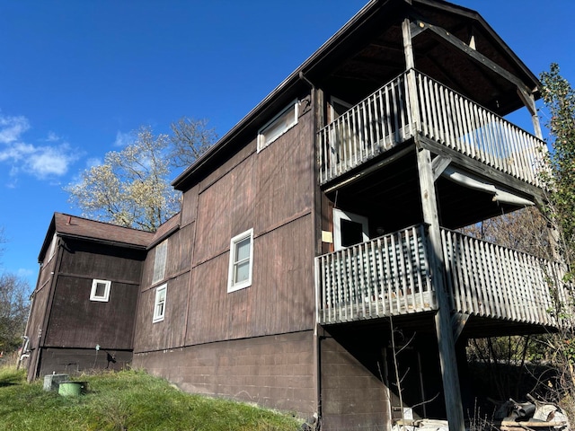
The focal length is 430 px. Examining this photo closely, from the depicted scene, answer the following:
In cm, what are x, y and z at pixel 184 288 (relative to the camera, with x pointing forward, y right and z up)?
(1402, -338, -241)

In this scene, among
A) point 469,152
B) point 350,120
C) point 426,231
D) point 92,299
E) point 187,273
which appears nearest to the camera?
point 426,231

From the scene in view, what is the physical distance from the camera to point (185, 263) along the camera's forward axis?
14.4 meters

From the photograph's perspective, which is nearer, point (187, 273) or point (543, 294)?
point (543, 294)

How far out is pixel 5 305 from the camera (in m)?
46.8

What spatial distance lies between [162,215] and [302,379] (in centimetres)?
2478

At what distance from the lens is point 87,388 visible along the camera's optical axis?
37.0 ft

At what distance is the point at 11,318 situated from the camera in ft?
156

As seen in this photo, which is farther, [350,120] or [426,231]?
[350,120]

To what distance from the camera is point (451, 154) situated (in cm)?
752

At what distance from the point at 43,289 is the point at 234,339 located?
1198 cm

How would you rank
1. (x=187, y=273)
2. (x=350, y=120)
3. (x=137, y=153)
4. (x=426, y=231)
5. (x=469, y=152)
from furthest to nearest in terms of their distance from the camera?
(x=137, y=153)
(x=187, y=273)
(x=350, y=120)
(x=469, y=152)
(x=426, y=231)

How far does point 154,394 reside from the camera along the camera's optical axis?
10.2 m

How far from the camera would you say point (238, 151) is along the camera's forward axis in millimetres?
12750

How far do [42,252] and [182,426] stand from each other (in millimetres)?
18198

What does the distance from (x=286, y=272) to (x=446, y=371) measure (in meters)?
4.16

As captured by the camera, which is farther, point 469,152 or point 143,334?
point 143,334

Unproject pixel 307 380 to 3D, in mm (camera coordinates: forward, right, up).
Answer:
(7840, 372, -3033)

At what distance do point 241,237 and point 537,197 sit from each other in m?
7.11

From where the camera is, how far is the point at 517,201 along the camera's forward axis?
895 centimetres

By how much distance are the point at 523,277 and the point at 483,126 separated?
3.02 m

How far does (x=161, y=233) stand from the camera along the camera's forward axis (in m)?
17.7

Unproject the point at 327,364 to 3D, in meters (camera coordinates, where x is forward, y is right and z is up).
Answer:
(7.78, 0.73, -2.71)
